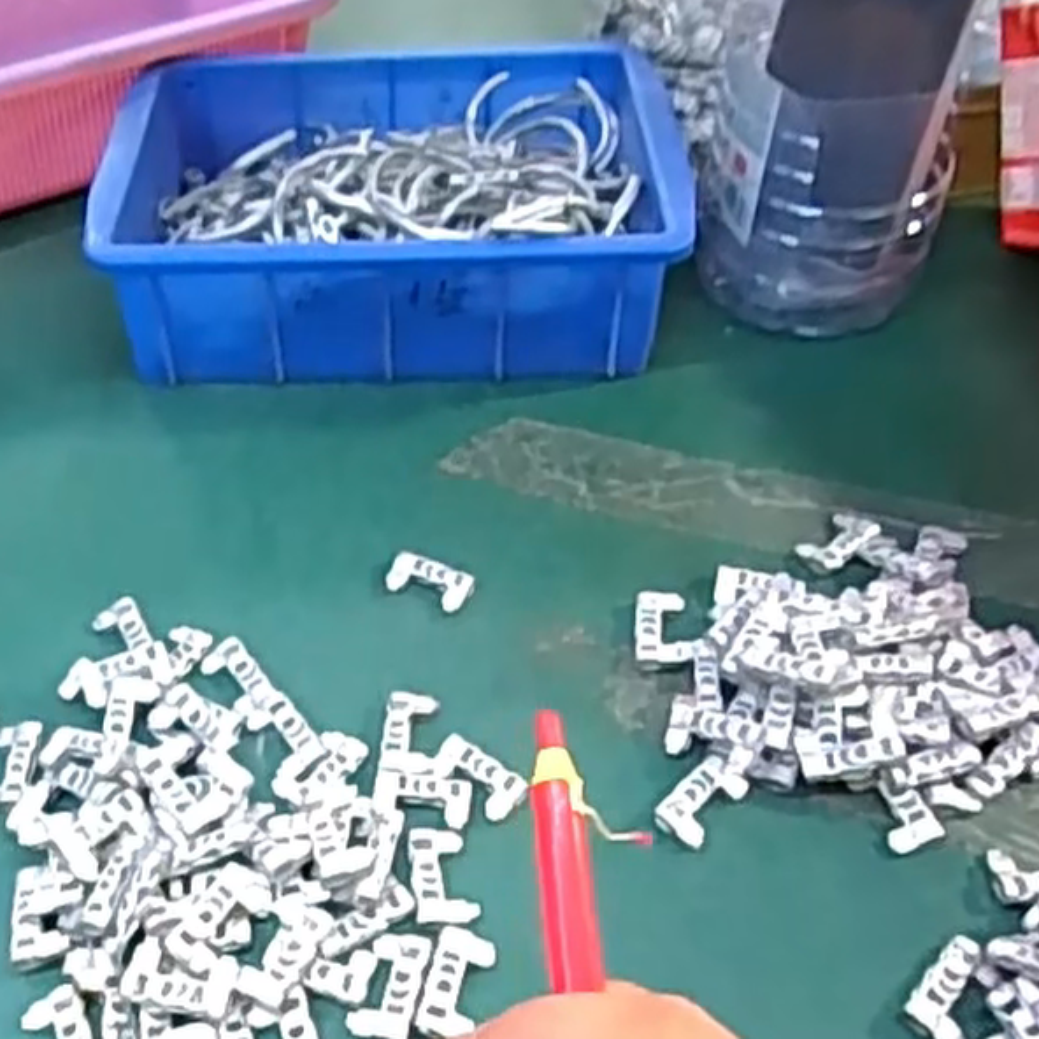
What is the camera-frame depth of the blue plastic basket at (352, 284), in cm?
56.3
